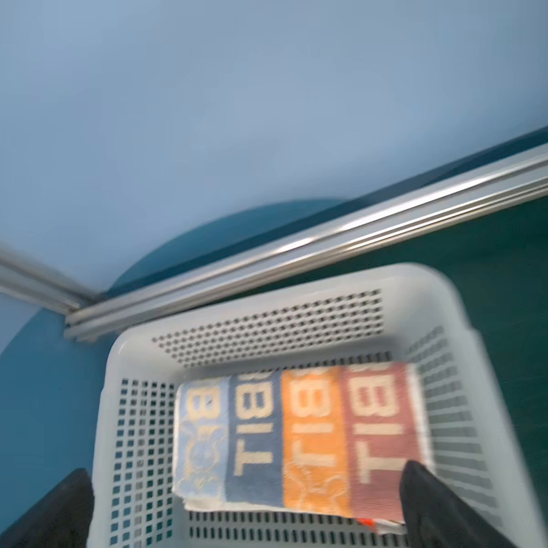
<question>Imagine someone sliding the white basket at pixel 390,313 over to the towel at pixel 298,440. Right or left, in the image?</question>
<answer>left</answer>
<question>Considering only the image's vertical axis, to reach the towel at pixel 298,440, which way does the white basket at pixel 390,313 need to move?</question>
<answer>down</answer>
